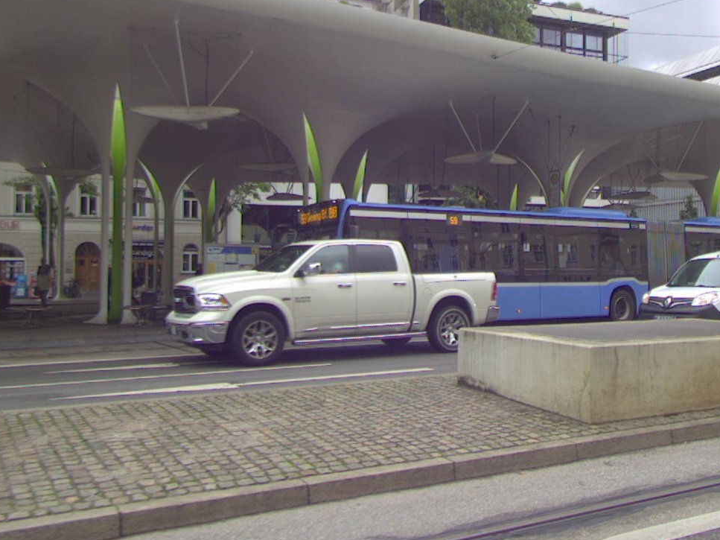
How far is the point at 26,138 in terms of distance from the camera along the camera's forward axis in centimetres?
3361

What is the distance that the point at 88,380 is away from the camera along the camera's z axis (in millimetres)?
9049

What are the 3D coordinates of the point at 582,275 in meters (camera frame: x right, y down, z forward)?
(5.82, 0.13, 18.82)

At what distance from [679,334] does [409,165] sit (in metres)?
35.1

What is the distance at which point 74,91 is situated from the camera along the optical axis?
19.8m

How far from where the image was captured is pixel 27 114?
30894mm

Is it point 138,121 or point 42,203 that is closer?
point 138,121

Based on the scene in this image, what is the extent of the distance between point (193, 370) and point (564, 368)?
532 centimetres

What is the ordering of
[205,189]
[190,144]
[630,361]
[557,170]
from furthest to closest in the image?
[205,189], [190,144], [557,170], [630,361]

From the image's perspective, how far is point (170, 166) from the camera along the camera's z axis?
3034 cm

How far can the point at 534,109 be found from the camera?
78.0ft

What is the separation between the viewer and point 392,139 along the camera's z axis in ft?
95.3

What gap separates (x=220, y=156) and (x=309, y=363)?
30.0 m

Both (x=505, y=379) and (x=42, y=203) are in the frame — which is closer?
(x=505, y=379)

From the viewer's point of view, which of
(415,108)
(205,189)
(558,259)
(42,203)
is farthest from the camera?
(42,203)

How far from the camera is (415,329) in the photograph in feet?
40.7

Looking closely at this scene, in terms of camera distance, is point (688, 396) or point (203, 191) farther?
point (203, 191)

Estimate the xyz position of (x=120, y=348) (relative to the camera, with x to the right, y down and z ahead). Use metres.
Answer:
(-4.20, 1.32, 13.25)

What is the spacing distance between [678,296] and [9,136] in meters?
30.0

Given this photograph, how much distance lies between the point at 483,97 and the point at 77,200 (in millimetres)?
33775

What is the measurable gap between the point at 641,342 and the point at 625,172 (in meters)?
37.5

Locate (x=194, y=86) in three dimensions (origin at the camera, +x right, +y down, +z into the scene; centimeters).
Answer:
(-463, -498, 2086)

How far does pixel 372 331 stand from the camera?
12037 mm
